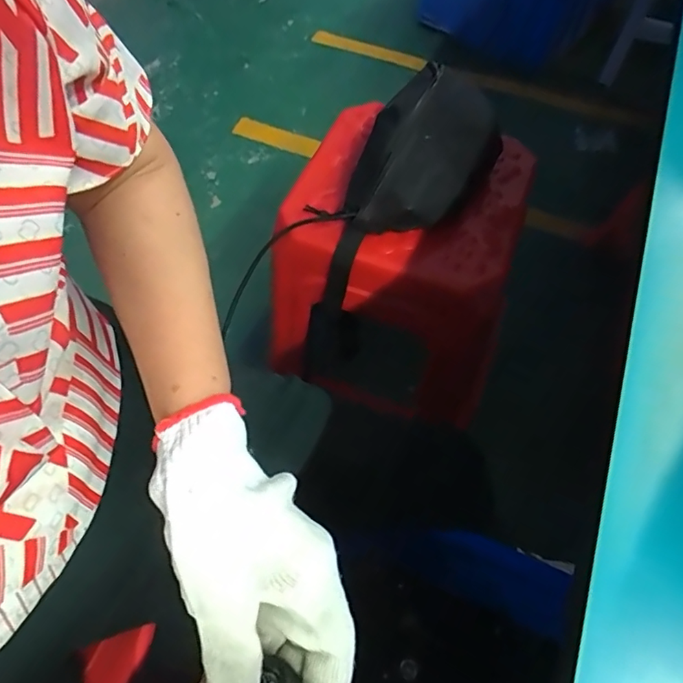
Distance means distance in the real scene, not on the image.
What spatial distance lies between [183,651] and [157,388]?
248 millimetres

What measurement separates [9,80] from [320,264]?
415mm

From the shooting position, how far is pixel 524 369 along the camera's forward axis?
586 mm

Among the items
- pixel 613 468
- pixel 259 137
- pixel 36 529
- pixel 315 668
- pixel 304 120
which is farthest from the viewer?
pixel 304 120

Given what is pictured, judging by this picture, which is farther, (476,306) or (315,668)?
(476,306)

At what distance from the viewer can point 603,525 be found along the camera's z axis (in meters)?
0.63

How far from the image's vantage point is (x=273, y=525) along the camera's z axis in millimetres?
238

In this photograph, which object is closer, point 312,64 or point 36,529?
point 36,529

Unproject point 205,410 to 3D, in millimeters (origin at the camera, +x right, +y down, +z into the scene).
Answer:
(-67, 34, 255)

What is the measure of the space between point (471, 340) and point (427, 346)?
0.06 m

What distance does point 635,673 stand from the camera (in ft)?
2.12

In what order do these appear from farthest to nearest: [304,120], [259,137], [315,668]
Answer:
[304,120] > [259,137] > [315,668]

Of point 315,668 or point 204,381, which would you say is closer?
point 315,668

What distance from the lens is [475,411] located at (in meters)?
0.65

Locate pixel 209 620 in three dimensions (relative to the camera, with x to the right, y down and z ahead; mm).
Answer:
(-56, 118, 223)

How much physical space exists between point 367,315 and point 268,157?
3.163 ft

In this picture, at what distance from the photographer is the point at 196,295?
29.9 centimetres

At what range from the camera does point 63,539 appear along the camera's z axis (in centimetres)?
27.8

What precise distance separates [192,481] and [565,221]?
4.416ft

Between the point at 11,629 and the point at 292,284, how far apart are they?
0.43 meters

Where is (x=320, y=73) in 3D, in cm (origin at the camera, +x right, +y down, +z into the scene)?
(-6.5, -84.9, 159.1)

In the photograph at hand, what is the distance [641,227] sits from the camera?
118.8cm

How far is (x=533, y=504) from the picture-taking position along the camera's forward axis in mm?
665
